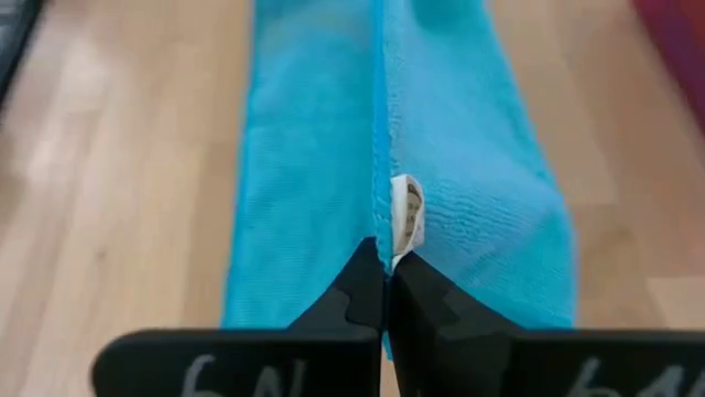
Depth-wise, which is further back, the point at <323, 169> or the point at <345, 287>? Answer in JSON.
Answer:
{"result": "point at <323, 169>"}
Please report the distance between the lens and the point at <62, 300>. (Unit: mm) Answer in JSON.
Answer:
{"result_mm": 238}
How far off is the point at <102, 232> from whoever took this picture? (Unit: mm) Answer in JSON.
Answer:
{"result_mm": 254}
Using depth, how far is the point at <345, 287> from the point at <206, 88>? (Unit: mm) Answer in JSON.
Answer:
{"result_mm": 275}
Which one's further back, the point at <226, 320> or the point at <206, 88>? Answer in JSON.
Answer:
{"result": "point at <206, 88>"}
Estimate the camera's range to the point at <139, 66>. (Unit: mm) Answer in JSON.
Answer:
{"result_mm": 313}
